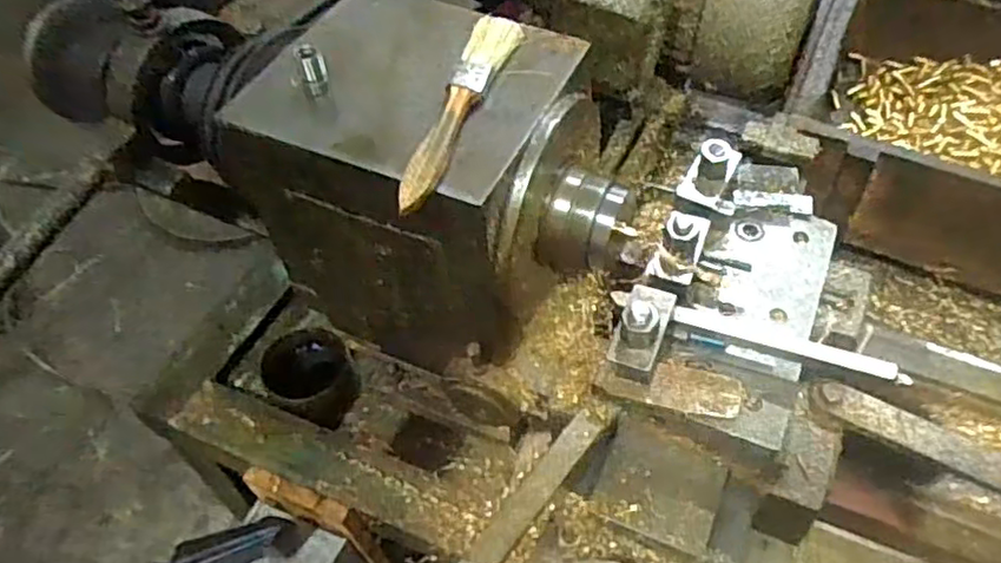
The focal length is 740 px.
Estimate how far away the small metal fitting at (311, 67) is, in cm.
42.5
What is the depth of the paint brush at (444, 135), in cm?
41.7
